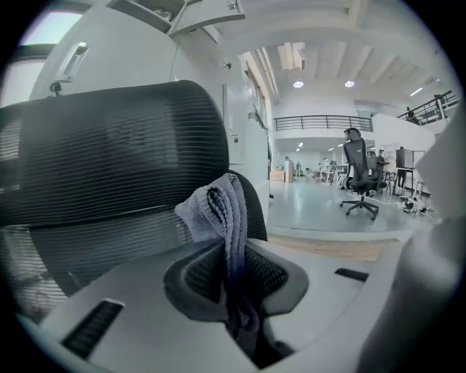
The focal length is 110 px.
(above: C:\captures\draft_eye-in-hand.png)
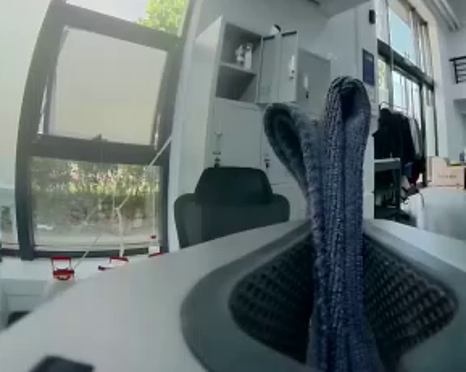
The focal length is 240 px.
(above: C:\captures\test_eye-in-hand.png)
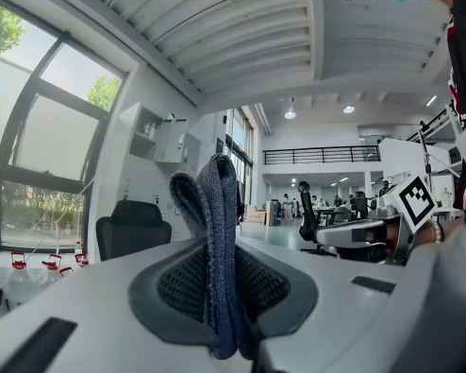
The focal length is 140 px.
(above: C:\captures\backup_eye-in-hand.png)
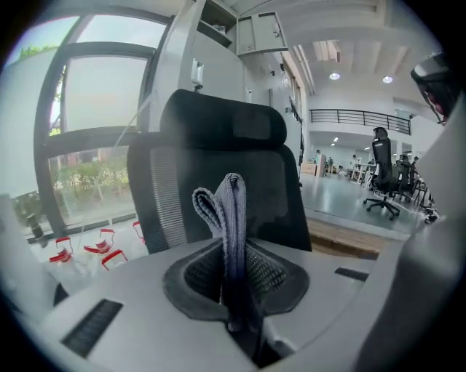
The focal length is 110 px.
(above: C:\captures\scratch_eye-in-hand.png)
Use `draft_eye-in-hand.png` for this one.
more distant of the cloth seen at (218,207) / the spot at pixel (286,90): The spot at pixel (286,90)
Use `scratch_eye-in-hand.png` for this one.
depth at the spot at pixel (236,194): 0.10 m
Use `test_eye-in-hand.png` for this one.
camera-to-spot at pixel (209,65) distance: 1.26 m
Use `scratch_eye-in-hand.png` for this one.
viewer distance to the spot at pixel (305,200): 1.53 m
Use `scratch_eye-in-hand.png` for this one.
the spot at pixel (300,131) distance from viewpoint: 1.18 m
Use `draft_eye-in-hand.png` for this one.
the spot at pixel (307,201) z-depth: 1.86 m
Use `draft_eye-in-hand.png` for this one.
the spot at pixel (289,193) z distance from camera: 2.61 m
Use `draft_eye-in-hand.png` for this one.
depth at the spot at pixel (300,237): 1.06 m
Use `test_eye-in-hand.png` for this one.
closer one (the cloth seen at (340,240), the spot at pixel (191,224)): The cloth seen at (340,240)
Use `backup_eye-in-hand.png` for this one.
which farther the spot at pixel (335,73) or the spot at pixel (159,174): The spot at pixel (335,73)
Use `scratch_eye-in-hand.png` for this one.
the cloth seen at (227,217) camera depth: 0.10 m
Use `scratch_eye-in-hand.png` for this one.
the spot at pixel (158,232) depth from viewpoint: 0.22 m
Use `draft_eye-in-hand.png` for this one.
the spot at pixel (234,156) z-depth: 0.60 m
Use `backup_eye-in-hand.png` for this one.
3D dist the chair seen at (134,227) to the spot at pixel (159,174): 0.51 m
